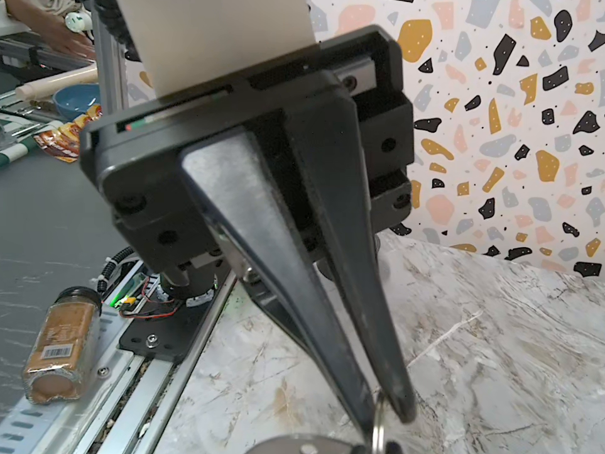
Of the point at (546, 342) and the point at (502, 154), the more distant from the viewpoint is the point at (502, 154).
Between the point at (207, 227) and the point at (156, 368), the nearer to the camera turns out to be the point at (207, 227).
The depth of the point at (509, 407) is 47.9 cm.
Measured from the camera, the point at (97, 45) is 74.8 cm away.
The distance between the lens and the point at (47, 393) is 43.2 cm.
